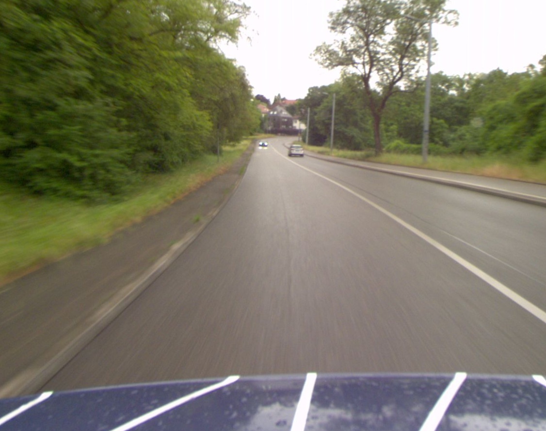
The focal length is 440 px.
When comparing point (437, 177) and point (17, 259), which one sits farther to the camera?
point (437, 177)

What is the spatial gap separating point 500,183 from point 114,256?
13.4 metres

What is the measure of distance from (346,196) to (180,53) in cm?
688

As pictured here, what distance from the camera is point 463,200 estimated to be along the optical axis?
11.5 m

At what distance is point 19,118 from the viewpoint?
1003cm

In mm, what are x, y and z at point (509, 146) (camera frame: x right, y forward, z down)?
(12327, 21452, -3556)

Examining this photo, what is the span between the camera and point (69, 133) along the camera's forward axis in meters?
10.2

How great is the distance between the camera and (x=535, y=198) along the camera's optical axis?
10.9 metres

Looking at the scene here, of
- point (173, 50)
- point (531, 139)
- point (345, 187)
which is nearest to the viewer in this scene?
point (173, 50)

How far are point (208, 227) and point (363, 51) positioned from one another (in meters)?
33.4

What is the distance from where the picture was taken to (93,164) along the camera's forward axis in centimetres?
1102

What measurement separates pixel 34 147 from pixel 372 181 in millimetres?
12018

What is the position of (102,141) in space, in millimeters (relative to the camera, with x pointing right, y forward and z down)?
(-4320, 11670, -1958)

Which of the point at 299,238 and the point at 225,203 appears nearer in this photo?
the point at 299,238

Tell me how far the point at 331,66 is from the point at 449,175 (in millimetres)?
20094

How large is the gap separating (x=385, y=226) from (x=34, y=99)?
26.3 feet

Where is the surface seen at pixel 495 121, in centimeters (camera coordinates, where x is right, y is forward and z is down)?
(1428, 2635, -594)

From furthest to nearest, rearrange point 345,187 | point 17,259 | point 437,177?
point 437,177 → point 345,187 → point 17,259

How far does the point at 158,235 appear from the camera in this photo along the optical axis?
846 centimetres

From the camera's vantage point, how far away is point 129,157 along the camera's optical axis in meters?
15.5

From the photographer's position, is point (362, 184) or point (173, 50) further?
point (362, 184)

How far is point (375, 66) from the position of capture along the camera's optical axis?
3715cm

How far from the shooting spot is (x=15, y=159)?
427 inches
